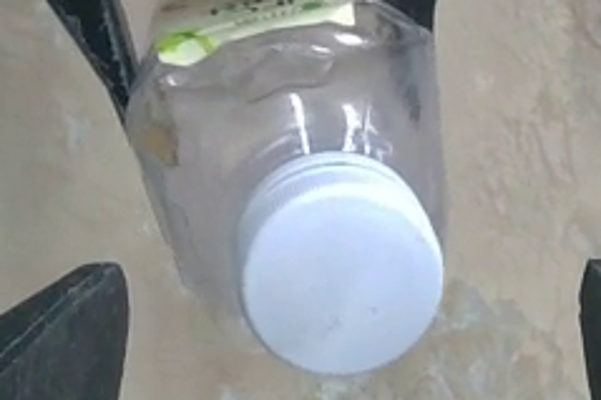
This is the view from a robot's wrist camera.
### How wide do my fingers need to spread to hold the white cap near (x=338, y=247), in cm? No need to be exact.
~4 cm

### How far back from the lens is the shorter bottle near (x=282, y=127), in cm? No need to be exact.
~22 cm

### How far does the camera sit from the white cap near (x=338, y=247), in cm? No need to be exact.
~18 cm

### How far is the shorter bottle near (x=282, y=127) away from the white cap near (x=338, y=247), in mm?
~49 mm

